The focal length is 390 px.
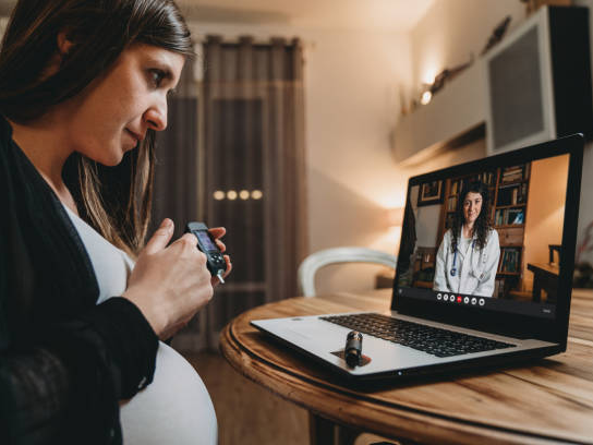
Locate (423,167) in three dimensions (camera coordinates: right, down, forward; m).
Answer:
(1.13, -0.49, 3.47)

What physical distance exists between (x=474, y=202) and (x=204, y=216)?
114 inches

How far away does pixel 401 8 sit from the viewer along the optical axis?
3.36m

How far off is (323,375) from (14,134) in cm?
62

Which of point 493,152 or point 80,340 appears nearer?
point 80,340

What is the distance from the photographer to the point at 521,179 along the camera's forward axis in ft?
1.87

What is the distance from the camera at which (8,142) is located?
1.59 feet

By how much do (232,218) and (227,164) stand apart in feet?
1.53

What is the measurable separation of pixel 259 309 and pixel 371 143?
2949 millimetres

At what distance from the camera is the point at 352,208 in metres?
3.60

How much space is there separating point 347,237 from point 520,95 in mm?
1907

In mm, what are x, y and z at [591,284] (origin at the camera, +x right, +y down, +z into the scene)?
(1258, 263, 1652)

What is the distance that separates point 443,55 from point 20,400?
141 inches

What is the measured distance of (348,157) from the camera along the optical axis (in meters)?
3.63

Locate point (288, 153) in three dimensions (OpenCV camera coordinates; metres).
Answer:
(-0.07, -0.60, 3.43)

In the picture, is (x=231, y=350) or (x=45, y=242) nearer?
(x=45, y=242)

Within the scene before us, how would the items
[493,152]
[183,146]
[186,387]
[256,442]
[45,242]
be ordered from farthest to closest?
[183,146] → [493,152] → [256,442] → [186,387] → [45,242]

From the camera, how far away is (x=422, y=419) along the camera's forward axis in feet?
1.09

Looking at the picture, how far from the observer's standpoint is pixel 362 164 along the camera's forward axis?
363 cm

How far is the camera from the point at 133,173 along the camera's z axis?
0.92 m

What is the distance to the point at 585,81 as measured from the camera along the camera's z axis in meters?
1.76

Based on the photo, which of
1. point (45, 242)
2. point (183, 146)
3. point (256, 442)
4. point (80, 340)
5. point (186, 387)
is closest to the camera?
point (80, 340)
